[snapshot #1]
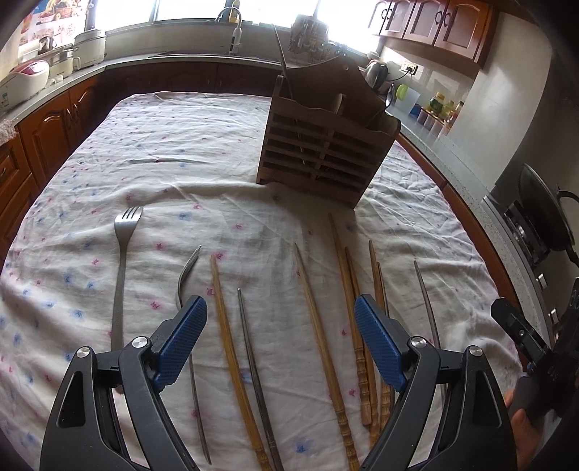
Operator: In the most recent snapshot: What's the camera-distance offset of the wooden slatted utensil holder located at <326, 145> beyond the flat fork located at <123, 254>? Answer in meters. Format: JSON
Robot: {"result_m": 0.063}
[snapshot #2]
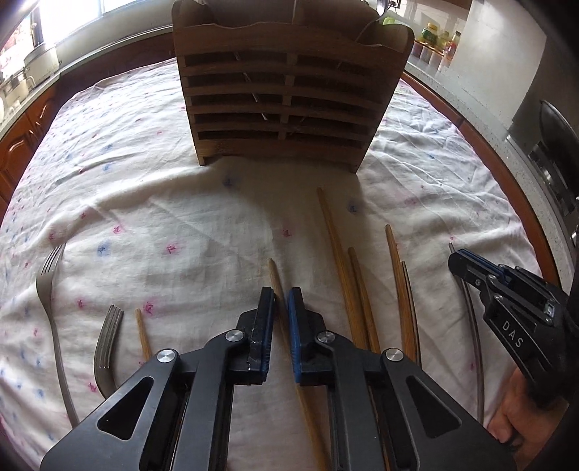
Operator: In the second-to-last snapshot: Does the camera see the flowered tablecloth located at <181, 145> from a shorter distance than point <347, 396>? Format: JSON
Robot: {"result": false}
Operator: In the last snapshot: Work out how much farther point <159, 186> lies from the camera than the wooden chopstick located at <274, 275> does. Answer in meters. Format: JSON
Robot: {"result_m": 0.022}
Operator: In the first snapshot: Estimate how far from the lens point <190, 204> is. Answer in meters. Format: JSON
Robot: {"result_m": 0.230}
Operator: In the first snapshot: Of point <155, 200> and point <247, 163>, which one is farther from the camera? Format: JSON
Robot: {"result": "point <247, 163>"}
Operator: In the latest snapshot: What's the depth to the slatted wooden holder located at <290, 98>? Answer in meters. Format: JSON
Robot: {"result_m": 0.126}
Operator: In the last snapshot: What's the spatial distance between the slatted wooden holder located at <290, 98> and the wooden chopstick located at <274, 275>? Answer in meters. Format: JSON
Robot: {"result_m": 0.115}
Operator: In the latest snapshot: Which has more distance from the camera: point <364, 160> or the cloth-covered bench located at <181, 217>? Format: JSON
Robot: {"result": "point <364, 160>"}
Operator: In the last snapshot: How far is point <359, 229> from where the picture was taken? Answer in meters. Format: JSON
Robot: {"result_m": 0.156}
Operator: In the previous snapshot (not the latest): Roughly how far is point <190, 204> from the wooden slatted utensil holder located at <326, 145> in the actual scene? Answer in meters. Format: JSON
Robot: {"result_m": 0.164}
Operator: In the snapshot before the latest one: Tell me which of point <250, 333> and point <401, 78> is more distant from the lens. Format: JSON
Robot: {"result": "point <401, 78>"}
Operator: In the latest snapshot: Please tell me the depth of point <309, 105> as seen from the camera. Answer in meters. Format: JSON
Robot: {"result_m": 0.133}
